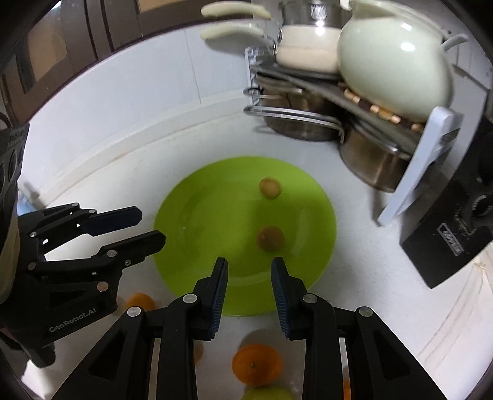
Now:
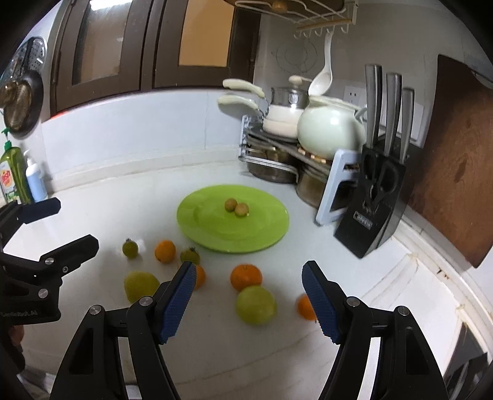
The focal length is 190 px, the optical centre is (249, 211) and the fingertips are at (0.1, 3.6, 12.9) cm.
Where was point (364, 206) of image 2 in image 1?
[457, 217]
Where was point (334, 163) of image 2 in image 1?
[427, 136]
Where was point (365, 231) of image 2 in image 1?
[449, 254]
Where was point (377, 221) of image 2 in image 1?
[471, 248]
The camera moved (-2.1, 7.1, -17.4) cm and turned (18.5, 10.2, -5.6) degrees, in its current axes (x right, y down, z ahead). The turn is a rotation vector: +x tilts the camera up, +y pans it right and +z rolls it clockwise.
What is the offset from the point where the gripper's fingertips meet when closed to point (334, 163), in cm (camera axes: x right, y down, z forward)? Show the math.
Match in image 1: (427, 136)
Lens distortion: too large to triangulate
Depth by eye ≈ 30.2 cm
Right of the camera ≈ 14.8 cm
Down from the camera ≈ -8.3 cm
From the fingertips = (right, down, depth) - fingertips = (14.8, -8.3, 30.2) - (0.1, 3.6, 12.9) = (14.7, -11.9, 17.3) cm
Between the fingers? no
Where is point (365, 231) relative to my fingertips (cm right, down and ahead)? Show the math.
Match in image 1: (449, 254)
Lens distortion: too large to triangulate
Depth by eye ≈ 29.5 cm
Right of the camera ≈ 20.9 cm
Down from the camera ≈ 3.7 cm
From the fingertips = (right, down, depth) - fingertips = (20.9, 3.7, 29.5) - (0.1, 3.6, 12.9) = (20.8, 0.1, 16.6) cm
Between the fingers? no
